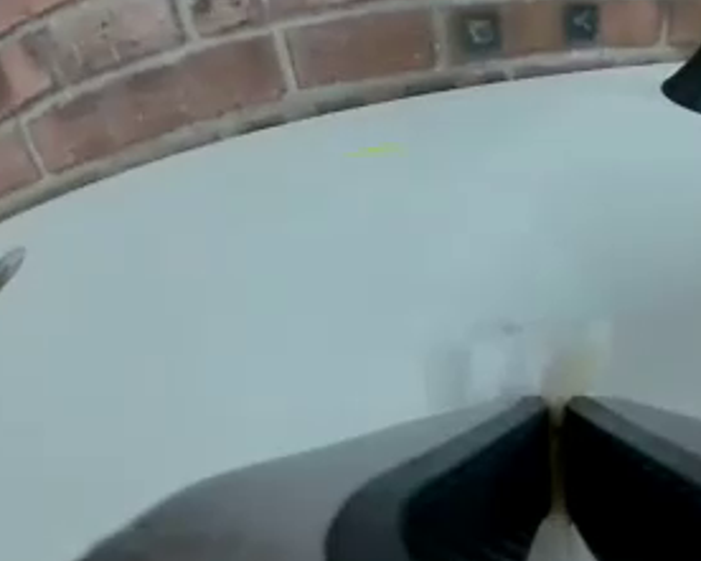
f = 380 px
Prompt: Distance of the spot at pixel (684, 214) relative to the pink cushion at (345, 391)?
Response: I can't spot any pink cushion.

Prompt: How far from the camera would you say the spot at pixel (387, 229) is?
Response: Its depth is about 19.5 cm.

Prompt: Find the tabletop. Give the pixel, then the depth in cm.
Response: (224, 303), 19.3 cm

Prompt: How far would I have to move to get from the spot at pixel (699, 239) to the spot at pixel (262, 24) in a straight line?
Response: My estimate is 32.0 cm.

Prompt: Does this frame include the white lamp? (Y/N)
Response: N

